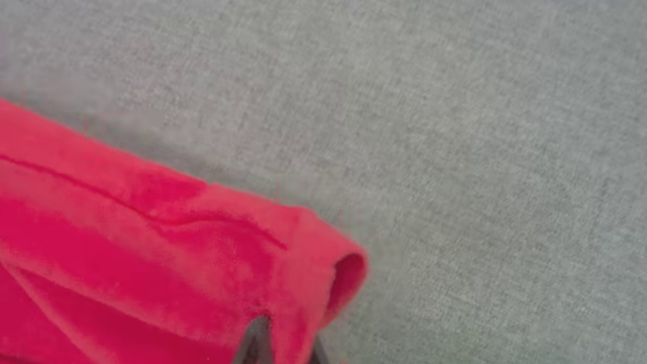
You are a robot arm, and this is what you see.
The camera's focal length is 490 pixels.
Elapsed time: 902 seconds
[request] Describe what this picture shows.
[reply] A bright pinkish-red piece of soft fabric lies on a grey woven surface, with the dark tips of a gripper at the bottom edge.
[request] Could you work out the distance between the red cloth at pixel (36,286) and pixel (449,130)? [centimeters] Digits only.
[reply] 15.7
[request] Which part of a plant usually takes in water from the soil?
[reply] The roots
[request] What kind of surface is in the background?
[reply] A grey, fabric-like surface
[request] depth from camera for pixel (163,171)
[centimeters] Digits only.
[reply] 15.9
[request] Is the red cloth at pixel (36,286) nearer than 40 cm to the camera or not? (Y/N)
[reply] Y.
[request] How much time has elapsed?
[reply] The elapsed time is 902 seconds.
